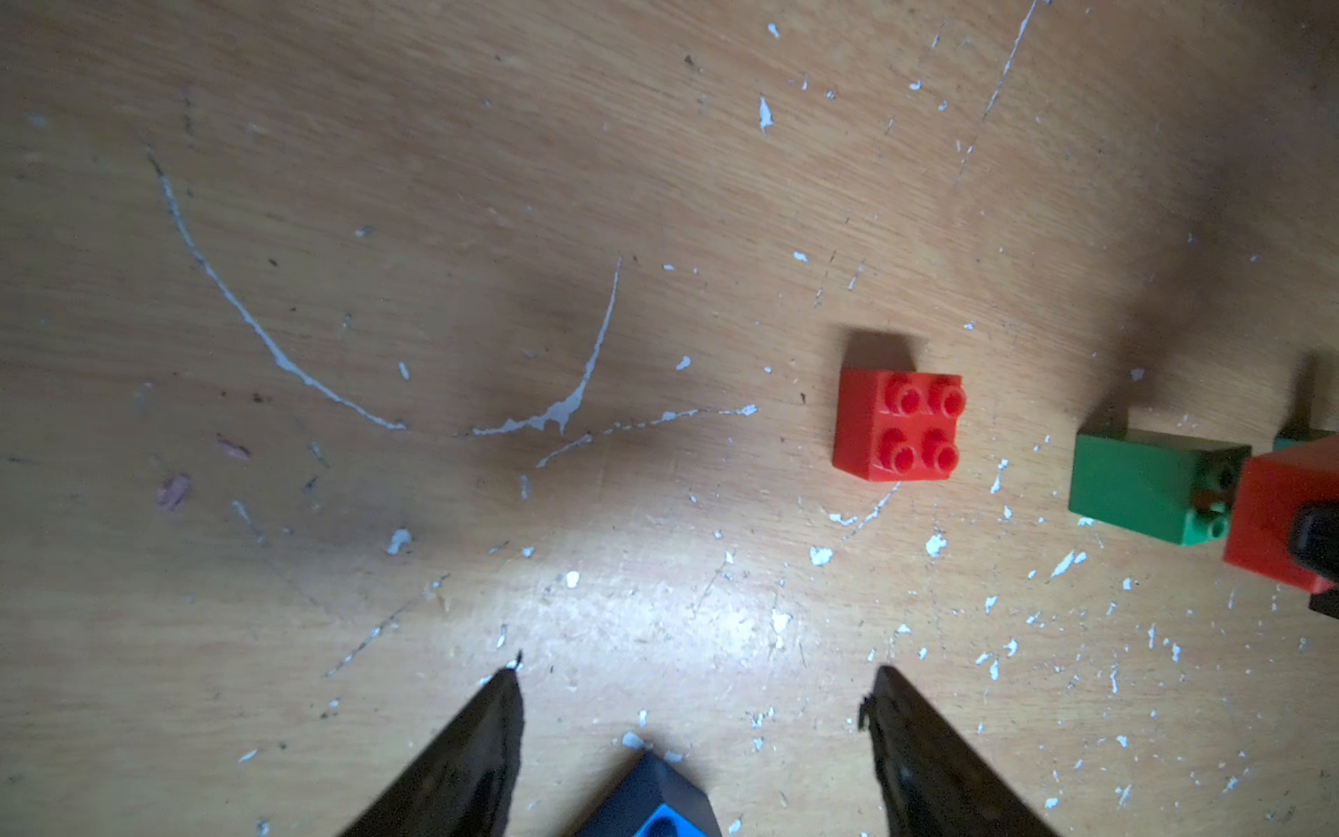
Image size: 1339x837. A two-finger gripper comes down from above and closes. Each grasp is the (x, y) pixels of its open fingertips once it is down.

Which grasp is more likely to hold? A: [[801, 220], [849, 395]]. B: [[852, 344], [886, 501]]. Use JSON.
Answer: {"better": "B", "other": "finger_hits_object"}

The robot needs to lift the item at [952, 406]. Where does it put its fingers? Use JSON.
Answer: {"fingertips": [[792, 416], [967, 439]]}

